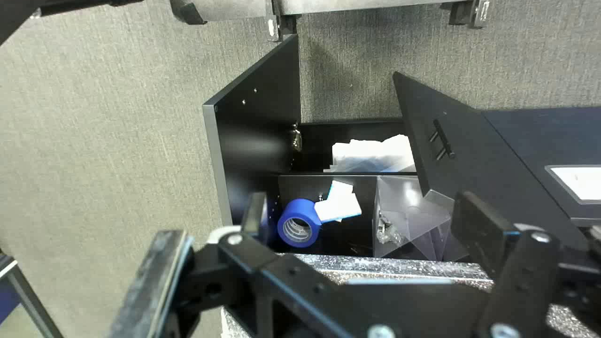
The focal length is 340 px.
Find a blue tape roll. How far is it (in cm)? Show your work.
Location: (299, 223)
Endpoints: (291, 245), (309, 200)
Apparent size = sqrt((309 - 291)**2 + (245 - 200)**2) = 48 px
True size ~ 13.5 cm
Depth = focal length * true size / apparent size = 340 * 13.5 / 48 = 95.6 cm
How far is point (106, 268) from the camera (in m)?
2.038
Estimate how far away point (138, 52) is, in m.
1.373
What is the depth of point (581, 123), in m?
0.999
